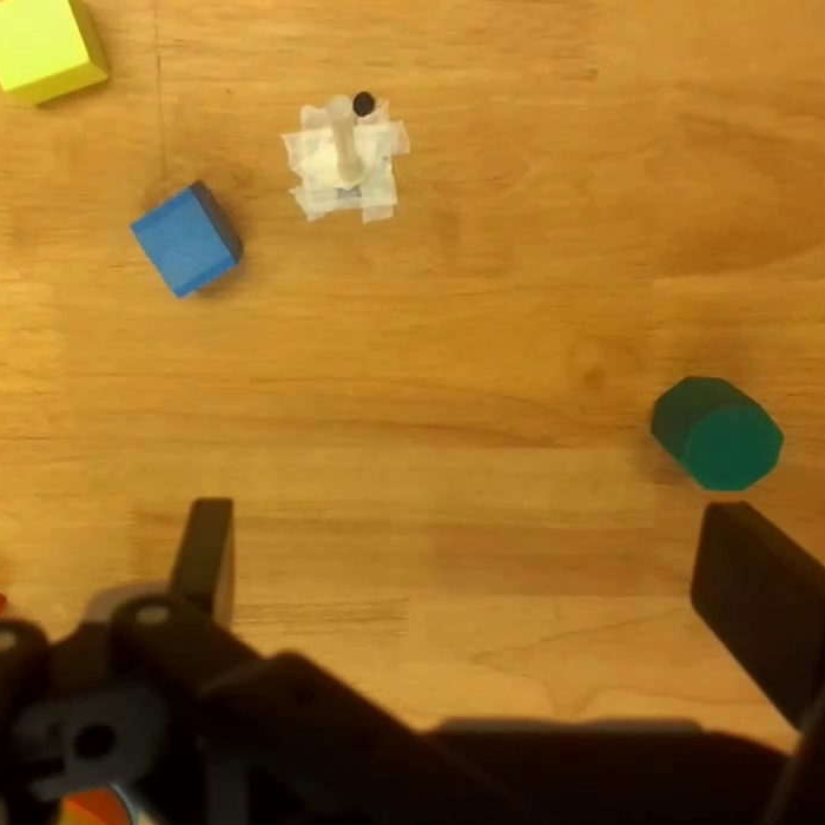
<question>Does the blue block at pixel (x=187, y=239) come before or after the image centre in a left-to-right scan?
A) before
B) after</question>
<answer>A)</answer>
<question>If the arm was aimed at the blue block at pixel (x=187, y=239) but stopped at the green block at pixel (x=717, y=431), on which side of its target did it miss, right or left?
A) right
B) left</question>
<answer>A)</answer>
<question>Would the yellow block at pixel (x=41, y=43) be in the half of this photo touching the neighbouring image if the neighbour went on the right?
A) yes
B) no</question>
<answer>B)</answer>
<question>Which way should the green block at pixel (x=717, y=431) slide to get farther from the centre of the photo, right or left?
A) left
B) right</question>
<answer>B)</answer>
